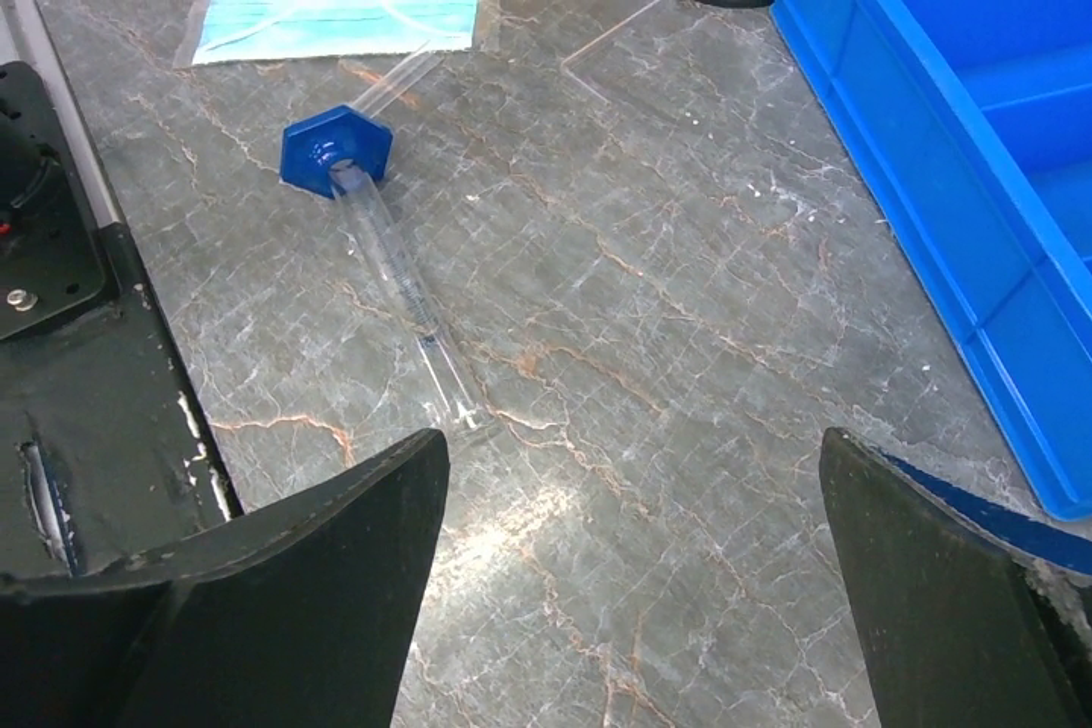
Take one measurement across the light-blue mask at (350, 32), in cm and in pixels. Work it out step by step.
Actual size ~ 17.4 cm
Edges: (200, 32), (472, 32)
Size in the image = 472 - 200 = 272 px
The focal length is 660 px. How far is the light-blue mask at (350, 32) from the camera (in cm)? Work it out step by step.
Depth = focal length * actual size / size in the image = 660 * 17.4 / 272 = 42.2 cm
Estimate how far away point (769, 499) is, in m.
0.276
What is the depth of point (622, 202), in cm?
34.7
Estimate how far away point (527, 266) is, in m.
0.331
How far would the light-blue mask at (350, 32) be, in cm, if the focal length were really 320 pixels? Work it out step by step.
Depth = focal length * actual size / size in the image = 320 * 17.4 / 272 = 20.5 cm
